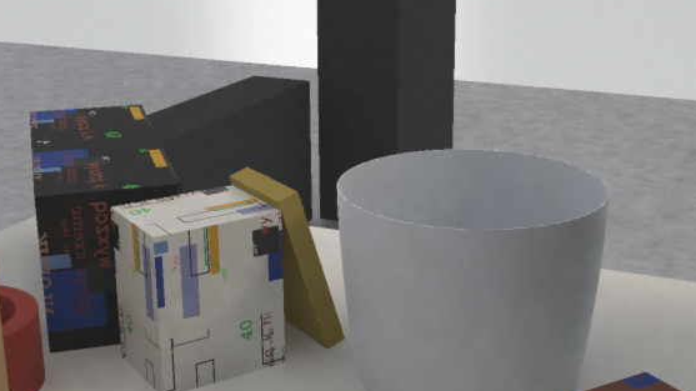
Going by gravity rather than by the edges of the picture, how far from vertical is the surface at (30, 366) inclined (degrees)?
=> 0 degrees
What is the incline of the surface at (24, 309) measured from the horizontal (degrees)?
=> 0 degrees
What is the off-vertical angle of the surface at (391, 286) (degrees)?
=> 4 degrees
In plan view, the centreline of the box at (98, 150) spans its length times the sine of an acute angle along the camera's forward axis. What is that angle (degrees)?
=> 74 degrees
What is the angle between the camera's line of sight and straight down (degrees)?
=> 72 degrees
